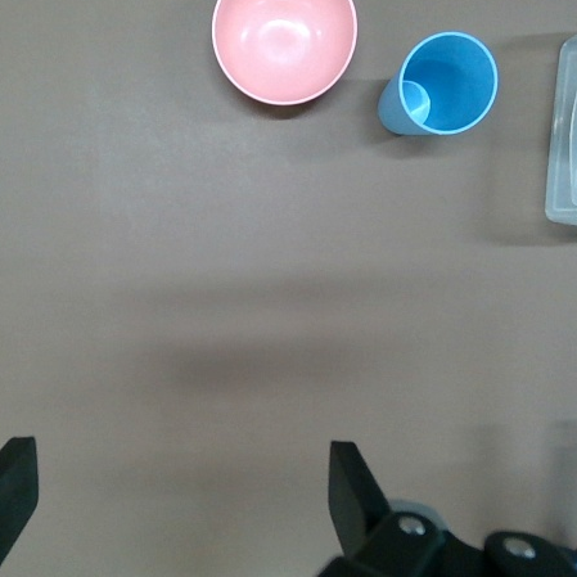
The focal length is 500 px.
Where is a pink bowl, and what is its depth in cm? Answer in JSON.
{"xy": [284, 23], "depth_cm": 49.8}
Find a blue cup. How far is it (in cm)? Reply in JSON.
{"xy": [441, 94], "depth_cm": 49.3}
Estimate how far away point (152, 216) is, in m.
0.539
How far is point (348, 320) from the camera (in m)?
0.551
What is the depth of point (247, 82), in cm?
49.4
